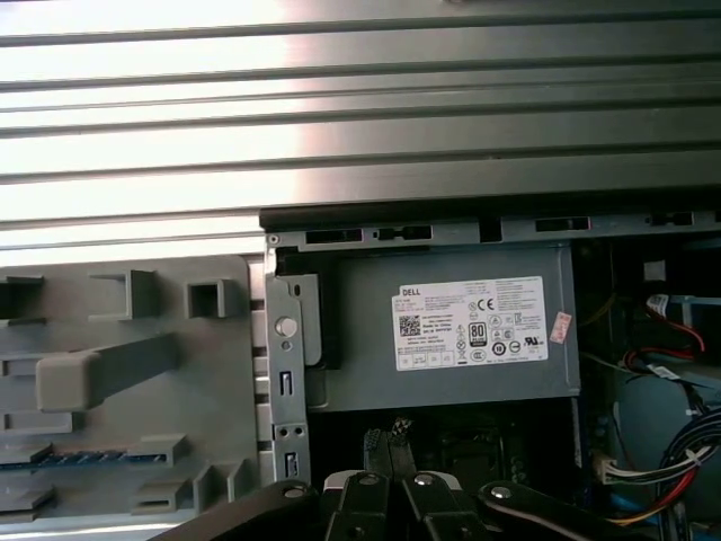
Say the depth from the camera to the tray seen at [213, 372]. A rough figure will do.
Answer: Around 37 centimeters
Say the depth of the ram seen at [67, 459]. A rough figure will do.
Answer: Around 36 centimeters
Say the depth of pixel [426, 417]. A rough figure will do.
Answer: Around 36 centimeters
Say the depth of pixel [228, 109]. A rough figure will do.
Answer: Around 39 centimeters
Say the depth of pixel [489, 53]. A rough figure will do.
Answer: Around 39 centimeters
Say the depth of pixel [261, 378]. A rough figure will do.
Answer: Around 38 centimeters
